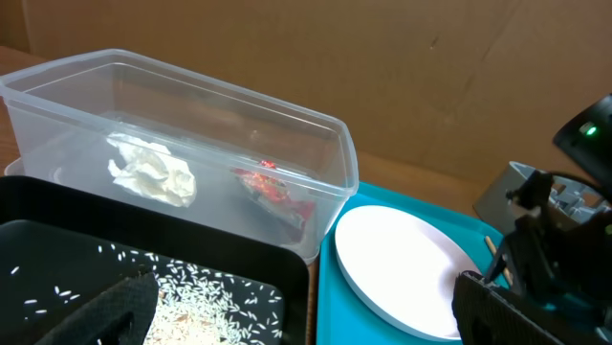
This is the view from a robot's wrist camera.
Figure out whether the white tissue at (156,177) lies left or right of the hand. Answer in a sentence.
Measured against the claw, the white tissue at (156,177) lies left.

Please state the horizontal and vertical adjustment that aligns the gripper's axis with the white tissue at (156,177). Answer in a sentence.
Aligning the claw with the white tissue at (156,177) in the tool frame takes 13.2 centimeters to the left and 5.1 centimeters down.

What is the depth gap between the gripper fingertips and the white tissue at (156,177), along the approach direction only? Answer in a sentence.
In the gripper's forward direction, the gap from the tips to the white tissue at (156,177) measures 17.2 centimeters.

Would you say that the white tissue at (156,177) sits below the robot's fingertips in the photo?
No.

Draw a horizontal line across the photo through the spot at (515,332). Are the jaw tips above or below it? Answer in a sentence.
In the photo, the jaw tips are above the spot at (515,332).

